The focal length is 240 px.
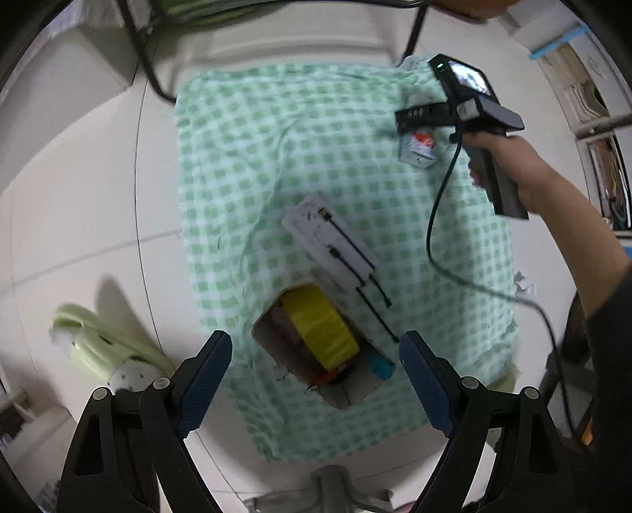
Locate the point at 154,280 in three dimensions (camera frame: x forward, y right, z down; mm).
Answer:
(300, -237, 21)

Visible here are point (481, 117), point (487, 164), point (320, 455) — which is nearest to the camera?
point (481, 117)

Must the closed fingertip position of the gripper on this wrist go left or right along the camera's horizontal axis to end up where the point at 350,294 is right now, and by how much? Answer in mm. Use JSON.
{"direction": "right", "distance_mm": 48}

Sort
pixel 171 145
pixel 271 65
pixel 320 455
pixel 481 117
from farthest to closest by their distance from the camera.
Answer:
pixel 320 455, pixel 171 145, pixel 271 65, pixel 481 117

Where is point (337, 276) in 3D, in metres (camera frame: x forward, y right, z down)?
(0.314, 0.028, 0.013)

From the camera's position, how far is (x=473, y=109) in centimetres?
16.5

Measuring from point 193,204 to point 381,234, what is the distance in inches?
10.43

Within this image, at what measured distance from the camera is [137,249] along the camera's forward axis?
0.961 ft

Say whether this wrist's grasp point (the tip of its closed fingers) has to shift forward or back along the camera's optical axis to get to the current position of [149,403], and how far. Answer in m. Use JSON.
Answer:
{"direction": "back", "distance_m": 0.076}

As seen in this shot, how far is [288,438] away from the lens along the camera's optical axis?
329mm

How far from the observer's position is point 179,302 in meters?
0.307

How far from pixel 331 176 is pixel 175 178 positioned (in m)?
0.226

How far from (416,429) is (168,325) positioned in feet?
1.589

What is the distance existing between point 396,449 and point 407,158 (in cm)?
53.6

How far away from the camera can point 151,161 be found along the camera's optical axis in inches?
11.20

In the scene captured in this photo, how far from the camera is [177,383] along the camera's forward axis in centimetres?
6.8

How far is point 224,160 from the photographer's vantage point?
29.3 centimetres

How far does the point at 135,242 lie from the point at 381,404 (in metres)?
0.467

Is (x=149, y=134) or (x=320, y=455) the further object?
(x=320, y=455)

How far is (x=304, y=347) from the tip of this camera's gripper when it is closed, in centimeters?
16.7

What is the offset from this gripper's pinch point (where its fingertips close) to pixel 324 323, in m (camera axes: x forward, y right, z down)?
(0.094, 0.009, 0.019)

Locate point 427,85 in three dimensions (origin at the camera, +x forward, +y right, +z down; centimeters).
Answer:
(30.3, 19.4, -31.5)

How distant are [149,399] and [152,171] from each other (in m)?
0.353

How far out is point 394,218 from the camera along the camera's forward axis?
0.330 metres

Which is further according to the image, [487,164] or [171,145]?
[171,145]

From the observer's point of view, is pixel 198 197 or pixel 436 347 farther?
pixel 436 347

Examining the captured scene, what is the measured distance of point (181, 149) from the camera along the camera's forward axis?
0.288 metres
